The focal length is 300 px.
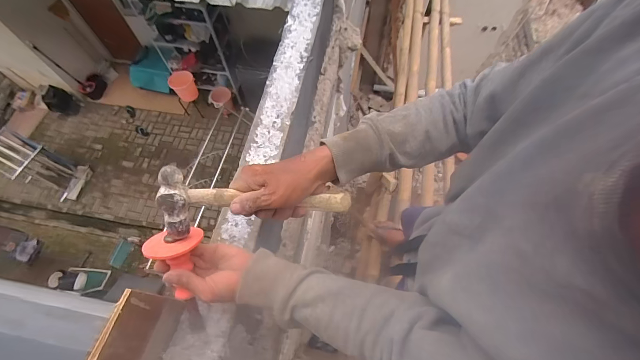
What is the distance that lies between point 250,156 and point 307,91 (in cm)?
34.6

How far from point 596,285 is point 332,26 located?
100.5cm

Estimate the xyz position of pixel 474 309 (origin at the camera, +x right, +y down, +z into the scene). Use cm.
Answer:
(12.7, 10.7, 25.0)

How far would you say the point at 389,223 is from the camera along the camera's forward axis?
138.9 centimetres

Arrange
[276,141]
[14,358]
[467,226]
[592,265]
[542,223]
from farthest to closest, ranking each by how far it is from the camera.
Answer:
[14,358], [276,141], [467,226], [542,223], [592,265]

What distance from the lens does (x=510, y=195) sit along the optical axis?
0.286 meters

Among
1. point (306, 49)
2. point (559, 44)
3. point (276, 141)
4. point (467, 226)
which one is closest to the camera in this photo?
point (559, 44)

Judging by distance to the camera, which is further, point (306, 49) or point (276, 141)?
point (306, 49)

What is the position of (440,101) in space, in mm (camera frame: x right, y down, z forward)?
(153, -100, 385)

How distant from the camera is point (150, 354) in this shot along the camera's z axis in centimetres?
42.8

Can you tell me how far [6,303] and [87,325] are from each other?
424 mm

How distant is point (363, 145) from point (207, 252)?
0.889 ft

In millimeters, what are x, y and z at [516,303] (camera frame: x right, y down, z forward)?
(139, 88, 214)

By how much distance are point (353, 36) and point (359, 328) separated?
1016 mm

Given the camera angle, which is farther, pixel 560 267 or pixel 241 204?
pixel 241 204

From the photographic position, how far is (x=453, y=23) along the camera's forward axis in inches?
73.06

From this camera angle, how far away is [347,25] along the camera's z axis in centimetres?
105.9

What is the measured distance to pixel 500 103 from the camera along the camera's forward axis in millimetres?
330

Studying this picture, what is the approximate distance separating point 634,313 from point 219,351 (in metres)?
0.474

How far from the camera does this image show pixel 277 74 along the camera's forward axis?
2.254 feet

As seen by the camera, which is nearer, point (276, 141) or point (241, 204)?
point (241, 204)

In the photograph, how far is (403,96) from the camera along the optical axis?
165.8 centimetres

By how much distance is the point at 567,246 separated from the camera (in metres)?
0.189
